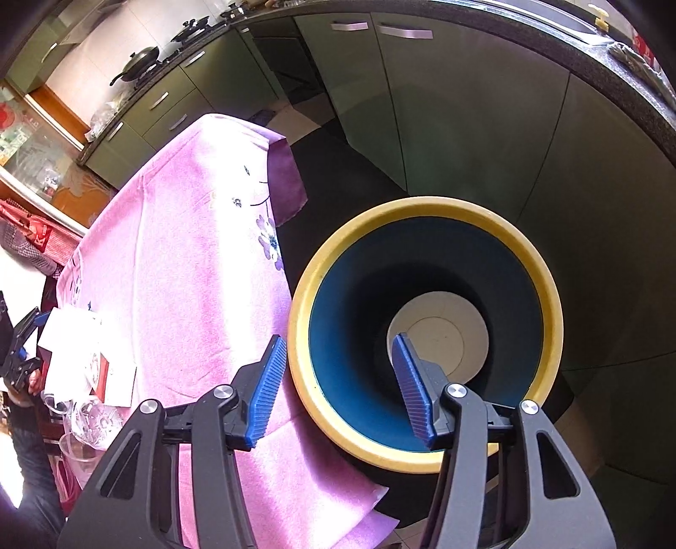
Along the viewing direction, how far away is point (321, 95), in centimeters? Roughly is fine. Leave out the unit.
88
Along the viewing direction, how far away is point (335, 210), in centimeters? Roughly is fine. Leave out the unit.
99
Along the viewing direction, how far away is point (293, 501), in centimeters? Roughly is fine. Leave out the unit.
13
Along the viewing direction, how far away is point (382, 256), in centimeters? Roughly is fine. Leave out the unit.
26
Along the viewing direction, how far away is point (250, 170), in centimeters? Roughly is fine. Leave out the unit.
29
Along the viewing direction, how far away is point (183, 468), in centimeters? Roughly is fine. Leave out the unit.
16
